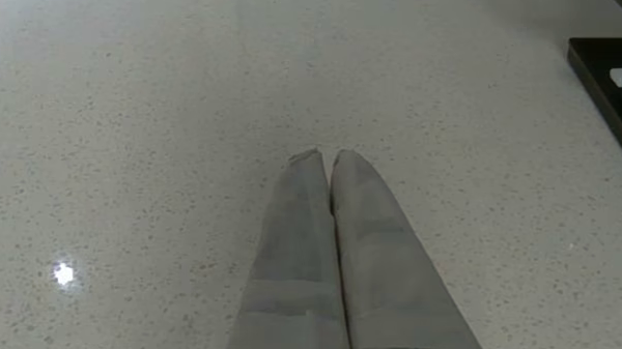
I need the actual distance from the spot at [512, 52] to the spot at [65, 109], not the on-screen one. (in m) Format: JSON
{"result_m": 0.400}
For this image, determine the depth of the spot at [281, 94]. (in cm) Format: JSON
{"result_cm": 56.8}
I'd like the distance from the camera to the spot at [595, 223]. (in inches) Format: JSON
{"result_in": 18.0}
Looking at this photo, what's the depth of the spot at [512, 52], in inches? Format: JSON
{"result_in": 24.9}
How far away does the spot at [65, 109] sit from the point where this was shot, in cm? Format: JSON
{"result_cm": 53.9}
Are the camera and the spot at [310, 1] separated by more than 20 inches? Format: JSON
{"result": true}
